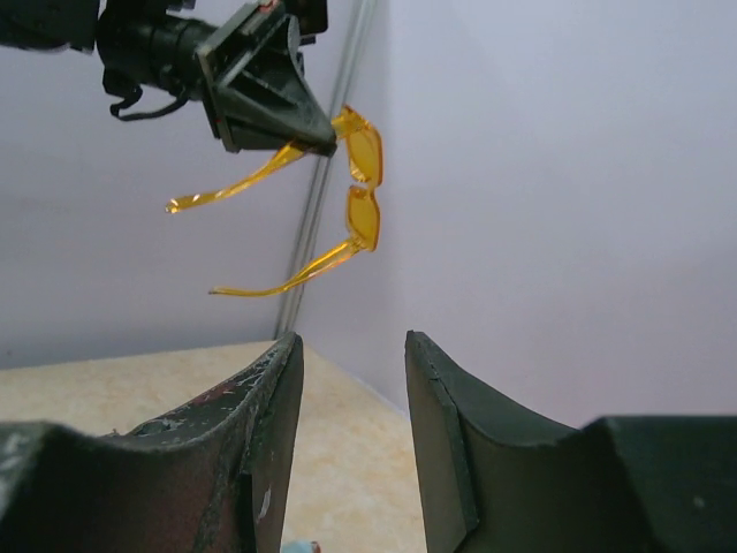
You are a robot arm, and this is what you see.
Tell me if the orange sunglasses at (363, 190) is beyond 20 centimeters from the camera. yes
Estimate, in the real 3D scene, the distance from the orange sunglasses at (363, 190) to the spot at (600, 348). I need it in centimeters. 44.2 centimeters
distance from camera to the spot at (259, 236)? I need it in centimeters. 94.3 centimeters
